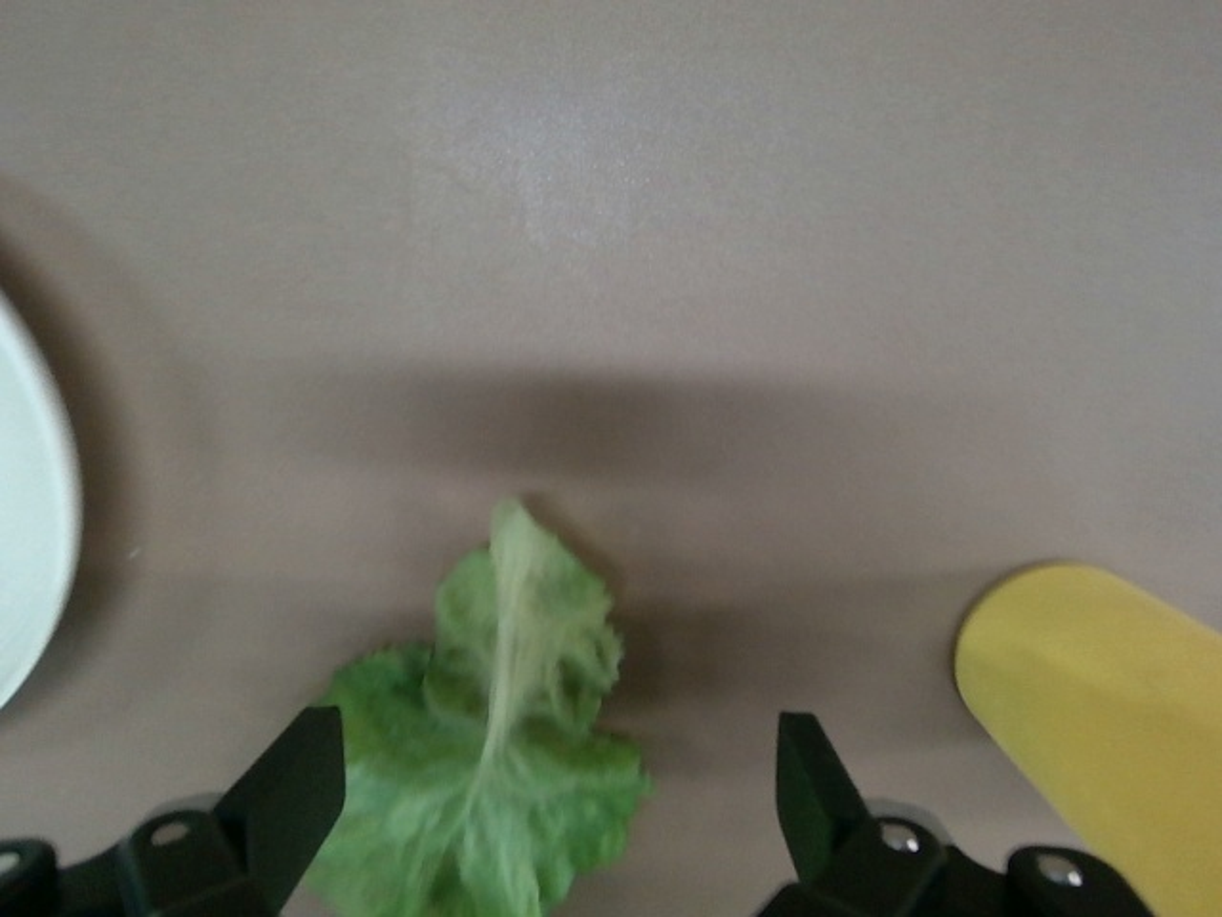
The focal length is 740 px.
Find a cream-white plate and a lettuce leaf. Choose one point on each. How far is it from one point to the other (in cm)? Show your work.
Cream-white plate: pixel (41, 476), depth ≈ 21.6 cm
Lettuce leaf: pixel (489, 793), depth ≈ 23.3 cm
Gap in the image plane ≈ 16.4 cm
Depth gap = 23.3 - 21.6 = 1.7 cm
Total distance = sqrt(gap in the image plane^2 + depth gap^2) = sqrt(16.4^2 + 1.7^2) = 16.5 cm
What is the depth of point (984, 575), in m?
0.236
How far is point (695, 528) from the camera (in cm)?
23.2
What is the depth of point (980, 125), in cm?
20.7
